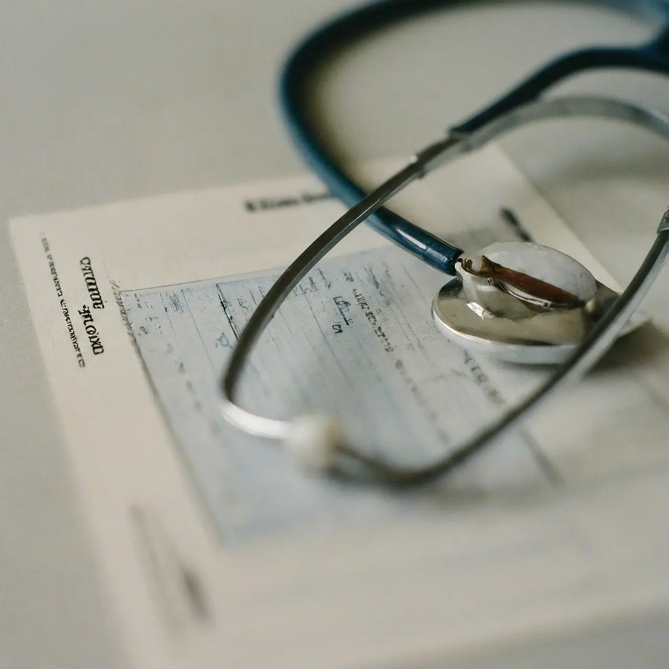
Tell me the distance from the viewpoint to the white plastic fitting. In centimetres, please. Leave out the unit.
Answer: 22.4
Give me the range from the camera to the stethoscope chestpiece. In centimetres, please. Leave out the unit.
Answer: 25.7
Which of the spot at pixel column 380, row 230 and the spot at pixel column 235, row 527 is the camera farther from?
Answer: spot at pixel column 380, row 230
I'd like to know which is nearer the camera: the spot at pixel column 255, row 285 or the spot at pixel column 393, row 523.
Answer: spot at pixel column 393, row 523
